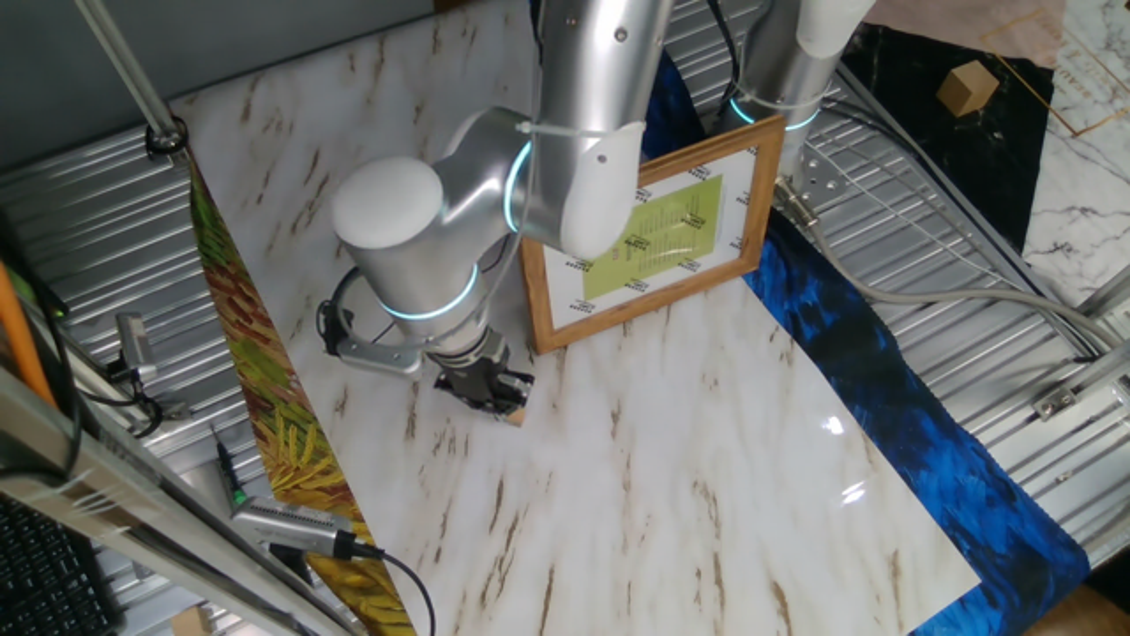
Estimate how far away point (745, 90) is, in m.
1.052
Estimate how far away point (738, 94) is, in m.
1.070
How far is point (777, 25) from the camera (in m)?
0.951
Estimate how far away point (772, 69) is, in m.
0.997
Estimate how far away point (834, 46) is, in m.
0.962
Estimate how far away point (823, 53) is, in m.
0.965
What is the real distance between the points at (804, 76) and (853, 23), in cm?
8.1
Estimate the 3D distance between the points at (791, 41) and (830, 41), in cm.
4.4
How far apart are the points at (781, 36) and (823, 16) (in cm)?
6.8
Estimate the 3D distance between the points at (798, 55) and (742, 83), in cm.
10.1
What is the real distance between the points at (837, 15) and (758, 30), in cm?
11.1
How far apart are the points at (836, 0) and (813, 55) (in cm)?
9.0
